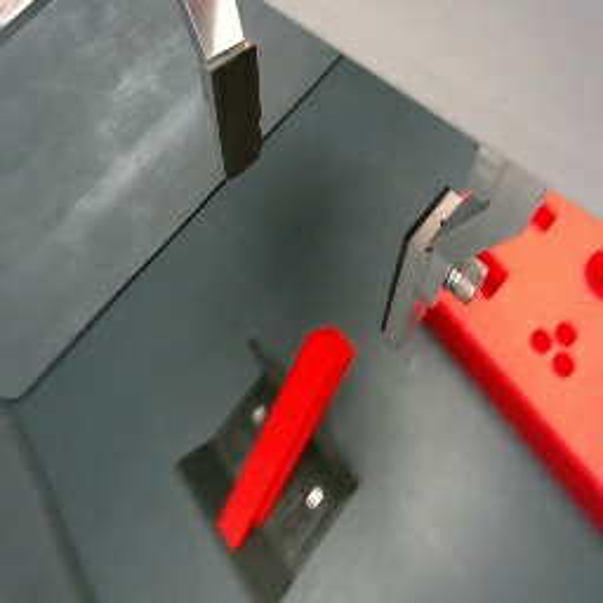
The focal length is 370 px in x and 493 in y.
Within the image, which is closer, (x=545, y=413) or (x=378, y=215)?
(x=545, y=413)

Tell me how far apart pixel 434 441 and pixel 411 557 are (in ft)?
0.249

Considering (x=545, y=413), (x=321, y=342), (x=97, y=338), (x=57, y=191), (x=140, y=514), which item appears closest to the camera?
(x=321, y=342)

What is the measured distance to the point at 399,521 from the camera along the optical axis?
316 mm

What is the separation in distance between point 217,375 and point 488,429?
0.259m

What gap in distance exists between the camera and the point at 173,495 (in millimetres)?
347

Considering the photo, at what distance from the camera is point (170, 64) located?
400 millimetres

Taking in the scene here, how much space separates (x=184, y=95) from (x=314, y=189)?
16.5cm

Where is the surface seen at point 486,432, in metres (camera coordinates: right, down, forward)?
(0.172, 0.088, 0.327)

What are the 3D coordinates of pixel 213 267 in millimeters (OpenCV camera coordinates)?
(-91, -29, 412)

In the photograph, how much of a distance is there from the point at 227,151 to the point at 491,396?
295 mm

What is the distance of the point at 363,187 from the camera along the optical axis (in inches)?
16.39

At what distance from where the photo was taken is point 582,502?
0.957ft

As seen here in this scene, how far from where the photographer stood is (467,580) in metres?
0.297

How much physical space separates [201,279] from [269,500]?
19.5 cm

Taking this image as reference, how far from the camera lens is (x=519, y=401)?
0.959 ft

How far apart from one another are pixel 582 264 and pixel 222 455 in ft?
1.118

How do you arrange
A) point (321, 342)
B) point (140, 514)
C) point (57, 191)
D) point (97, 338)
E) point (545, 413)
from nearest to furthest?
1. point (321, 342)
2. point (545, 413)
3. point (140, 514)
4. point (57, 191)
5. point (97, 338)

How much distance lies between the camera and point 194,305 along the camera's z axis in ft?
1.317

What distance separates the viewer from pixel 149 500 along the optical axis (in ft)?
1.144

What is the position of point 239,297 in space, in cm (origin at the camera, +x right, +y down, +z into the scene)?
(-6.0, -0.3, 39.7)

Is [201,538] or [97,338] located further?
[97,338]
